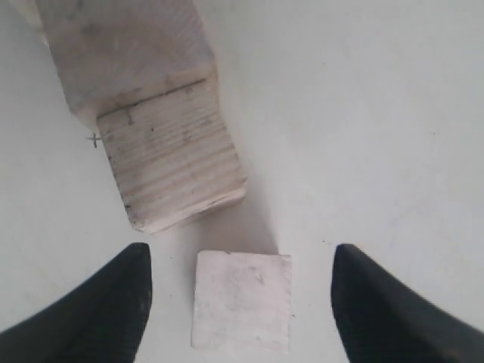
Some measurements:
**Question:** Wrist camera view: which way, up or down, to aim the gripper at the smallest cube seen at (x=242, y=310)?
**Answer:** down

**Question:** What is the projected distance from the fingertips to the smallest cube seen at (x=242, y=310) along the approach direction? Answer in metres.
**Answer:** 0.017

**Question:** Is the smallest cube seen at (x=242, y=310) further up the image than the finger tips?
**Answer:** no

